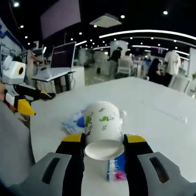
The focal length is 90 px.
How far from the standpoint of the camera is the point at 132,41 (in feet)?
13.479

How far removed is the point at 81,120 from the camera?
1.065 feet

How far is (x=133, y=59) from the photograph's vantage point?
9.872 feet

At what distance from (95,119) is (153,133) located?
26.5cm

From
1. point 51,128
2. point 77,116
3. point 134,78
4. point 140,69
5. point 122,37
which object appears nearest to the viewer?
point 51,128

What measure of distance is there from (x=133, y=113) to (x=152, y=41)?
5.434 metres

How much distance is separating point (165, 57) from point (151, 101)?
2.286m

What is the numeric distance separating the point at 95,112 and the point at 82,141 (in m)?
0.044

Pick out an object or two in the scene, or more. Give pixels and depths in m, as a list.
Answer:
- packet (117, 168): 0.160 m

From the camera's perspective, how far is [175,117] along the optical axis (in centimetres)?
30.0

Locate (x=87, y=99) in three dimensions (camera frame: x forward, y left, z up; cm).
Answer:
(50.7, 6.1, -0.8)

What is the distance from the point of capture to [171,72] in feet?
5.284

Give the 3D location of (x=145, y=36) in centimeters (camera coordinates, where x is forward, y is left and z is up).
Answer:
(346.5, -264.4, 349.4)

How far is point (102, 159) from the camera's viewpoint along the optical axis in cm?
9.8

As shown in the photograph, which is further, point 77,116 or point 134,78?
point 134,78

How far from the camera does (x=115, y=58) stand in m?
3.220

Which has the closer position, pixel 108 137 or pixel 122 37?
pixel 108 137

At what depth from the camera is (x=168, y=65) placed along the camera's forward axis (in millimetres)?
1651
